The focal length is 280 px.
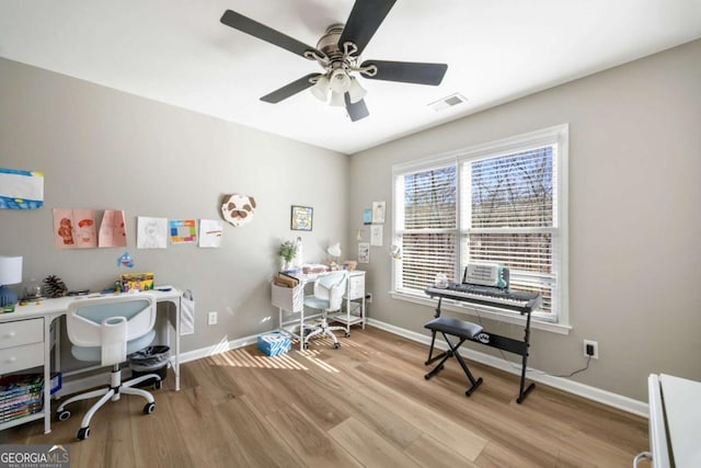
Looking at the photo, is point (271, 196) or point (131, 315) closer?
point (131, 315)

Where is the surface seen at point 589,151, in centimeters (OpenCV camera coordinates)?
(189, -65, 217)

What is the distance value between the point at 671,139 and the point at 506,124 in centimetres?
110

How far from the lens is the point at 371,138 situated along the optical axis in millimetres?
3592

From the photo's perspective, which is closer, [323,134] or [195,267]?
[195,267]

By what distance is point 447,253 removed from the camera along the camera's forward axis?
309 centimetres

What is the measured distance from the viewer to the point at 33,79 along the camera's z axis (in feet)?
6.84

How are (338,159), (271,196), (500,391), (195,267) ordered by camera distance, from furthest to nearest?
1. (338,159)
2. (271,196)
3. (195,267)
4. (500,391)

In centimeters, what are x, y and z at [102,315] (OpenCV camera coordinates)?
(-161, 53, 178)

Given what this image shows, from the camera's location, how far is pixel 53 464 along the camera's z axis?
4.99 feet

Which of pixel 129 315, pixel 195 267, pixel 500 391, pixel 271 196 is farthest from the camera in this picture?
pixel 271 196

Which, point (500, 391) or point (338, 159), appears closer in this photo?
point (500, 391)

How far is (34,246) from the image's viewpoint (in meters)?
2.09

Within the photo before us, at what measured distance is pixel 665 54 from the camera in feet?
6.17

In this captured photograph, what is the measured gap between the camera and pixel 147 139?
2.56 meters

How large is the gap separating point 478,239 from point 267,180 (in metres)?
2.48

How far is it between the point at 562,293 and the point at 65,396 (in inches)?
160

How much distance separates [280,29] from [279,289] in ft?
8.00

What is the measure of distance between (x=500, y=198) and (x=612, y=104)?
1.02 m

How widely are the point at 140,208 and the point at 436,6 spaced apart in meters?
2.79

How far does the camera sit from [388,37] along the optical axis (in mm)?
1762

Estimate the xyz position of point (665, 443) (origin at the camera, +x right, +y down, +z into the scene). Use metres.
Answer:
(0.86, 0.57, 0.76)

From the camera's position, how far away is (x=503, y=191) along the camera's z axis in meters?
2.66
